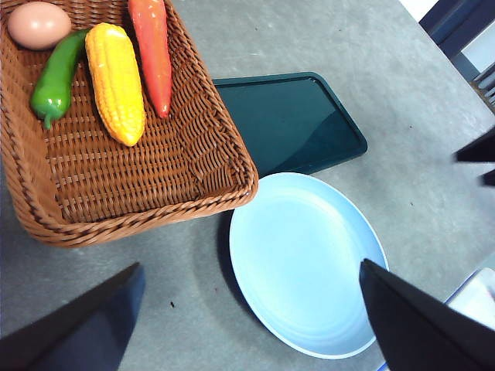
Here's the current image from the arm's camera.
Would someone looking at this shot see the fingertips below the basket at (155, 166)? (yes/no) yes
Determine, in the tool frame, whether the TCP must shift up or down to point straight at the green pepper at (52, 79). up
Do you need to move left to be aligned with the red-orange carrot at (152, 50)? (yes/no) yes
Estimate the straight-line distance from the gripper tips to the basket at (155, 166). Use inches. 10.2in
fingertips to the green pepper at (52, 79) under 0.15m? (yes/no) no
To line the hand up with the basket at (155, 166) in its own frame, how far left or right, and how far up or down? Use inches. left by 3.9in; down by 1.4in
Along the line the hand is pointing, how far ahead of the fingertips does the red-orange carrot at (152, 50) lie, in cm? 30.1cm
